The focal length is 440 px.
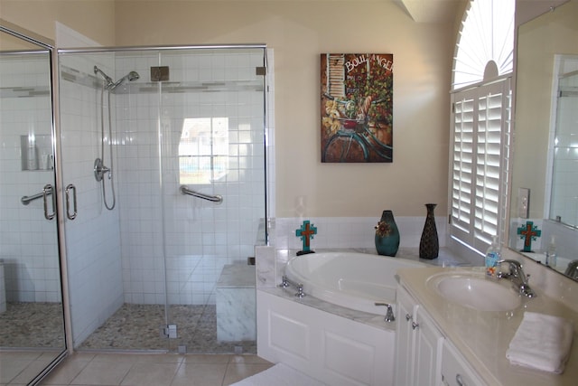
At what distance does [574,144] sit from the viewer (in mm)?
1745

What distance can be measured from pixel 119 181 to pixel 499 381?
3.25m

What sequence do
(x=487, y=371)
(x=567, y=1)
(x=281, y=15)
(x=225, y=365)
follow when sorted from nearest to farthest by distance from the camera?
1. (x=487, y=371)
2. (x=567, y=1)
3. (x=225, y=365)
4. (x=281, y=15)

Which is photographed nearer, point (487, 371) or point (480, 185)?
point (487, 371)

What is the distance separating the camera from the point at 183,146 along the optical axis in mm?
3688

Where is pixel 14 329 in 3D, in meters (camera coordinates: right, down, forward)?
(-1.71, 0.85, 2.73)

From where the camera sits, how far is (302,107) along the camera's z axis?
364 cm

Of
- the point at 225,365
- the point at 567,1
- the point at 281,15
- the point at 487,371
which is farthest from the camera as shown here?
the point at 281,15

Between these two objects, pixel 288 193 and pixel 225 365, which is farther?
pixel 288 193

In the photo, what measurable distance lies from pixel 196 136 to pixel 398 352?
2.37 meters

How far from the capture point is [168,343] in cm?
326

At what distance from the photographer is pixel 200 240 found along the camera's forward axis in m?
3.78

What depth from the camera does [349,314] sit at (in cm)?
257

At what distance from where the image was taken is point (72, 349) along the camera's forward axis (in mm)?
3197

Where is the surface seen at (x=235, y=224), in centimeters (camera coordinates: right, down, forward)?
(-46, 27, 379)

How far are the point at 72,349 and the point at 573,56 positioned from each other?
3.51m

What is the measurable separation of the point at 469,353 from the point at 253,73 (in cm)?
276

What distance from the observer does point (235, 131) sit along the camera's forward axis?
3719 mm

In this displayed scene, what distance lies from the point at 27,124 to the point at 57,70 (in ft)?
1.50

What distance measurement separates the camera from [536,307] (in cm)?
173

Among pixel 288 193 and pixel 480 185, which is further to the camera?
pixel 288 193

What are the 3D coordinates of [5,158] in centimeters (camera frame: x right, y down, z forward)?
(-173, -21, 268)

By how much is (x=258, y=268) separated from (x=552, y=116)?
1.97 meters
